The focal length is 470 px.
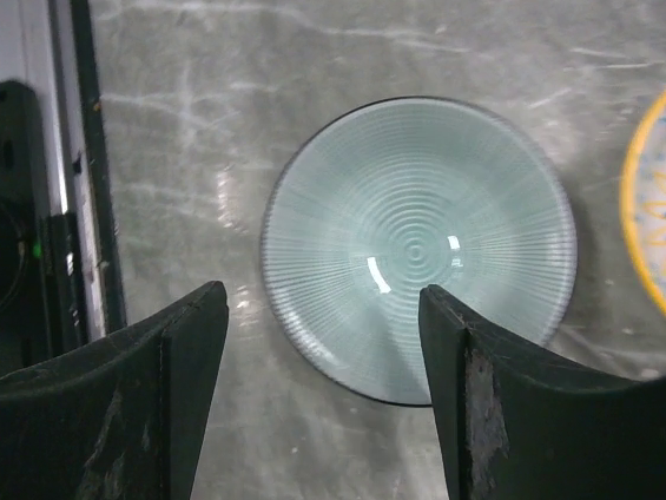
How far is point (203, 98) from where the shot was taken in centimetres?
25.1

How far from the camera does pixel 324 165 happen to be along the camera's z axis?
0.186m

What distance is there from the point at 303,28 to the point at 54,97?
0.499 ft

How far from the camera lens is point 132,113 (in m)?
0.259

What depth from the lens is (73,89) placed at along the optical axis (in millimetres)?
270

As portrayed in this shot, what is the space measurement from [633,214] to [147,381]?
16.1cm

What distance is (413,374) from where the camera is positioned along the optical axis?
176 millimetres

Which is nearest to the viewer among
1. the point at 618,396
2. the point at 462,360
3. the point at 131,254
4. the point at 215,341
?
the point at 618,396

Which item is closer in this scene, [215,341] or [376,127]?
[215,341]

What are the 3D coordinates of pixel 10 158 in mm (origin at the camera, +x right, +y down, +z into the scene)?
(-182, -52, 260)

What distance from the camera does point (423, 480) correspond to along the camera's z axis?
21.8 cm

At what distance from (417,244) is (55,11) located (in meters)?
0.258

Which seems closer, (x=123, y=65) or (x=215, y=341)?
(x=215, y=341)

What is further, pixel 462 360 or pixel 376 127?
pixel 376 127

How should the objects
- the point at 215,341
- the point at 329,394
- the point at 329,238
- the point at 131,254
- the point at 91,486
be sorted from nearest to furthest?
the point at 91,486 → the point at 215,341 → the point at 329,238 → the point at 329,394 → the point at 131,254

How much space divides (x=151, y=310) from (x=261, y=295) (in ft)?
0.204

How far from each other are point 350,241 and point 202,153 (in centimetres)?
9.9

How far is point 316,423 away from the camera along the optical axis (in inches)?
9.03

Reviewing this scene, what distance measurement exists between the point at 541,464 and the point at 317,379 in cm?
17.2

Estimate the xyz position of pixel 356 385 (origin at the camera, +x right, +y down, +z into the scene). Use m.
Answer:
(0.009, 0.049, 0.171)

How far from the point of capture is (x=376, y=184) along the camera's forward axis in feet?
0.675

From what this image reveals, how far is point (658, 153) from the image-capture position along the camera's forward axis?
0.184 m

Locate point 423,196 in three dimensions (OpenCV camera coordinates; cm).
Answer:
(4.1, -2.4, 20.7)
